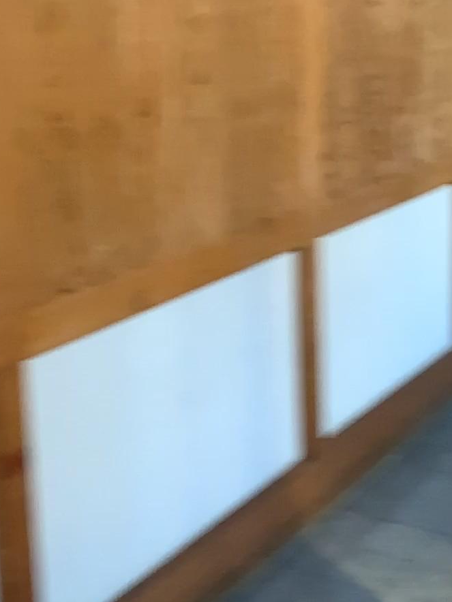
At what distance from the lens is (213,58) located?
8.76ft

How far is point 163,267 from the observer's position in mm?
2616

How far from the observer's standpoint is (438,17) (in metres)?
3.86

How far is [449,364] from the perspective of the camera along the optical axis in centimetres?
434

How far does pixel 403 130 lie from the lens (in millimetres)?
3714

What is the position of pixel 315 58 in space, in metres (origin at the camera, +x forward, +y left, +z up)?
(3.11, -0.26, 0.70)

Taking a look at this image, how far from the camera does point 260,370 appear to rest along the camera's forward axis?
3109mm

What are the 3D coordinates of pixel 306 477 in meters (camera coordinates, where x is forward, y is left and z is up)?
(3.37, -0.24, -0.53)

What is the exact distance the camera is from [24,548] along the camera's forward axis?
2.29m

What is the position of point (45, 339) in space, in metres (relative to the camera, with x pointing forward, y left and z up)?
(2.28, 0.38, -0.08)

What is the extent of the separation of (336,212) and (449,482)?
0.97m

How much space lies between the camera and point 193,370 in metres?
2.82

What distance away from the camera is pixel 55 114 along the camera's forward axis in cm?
220
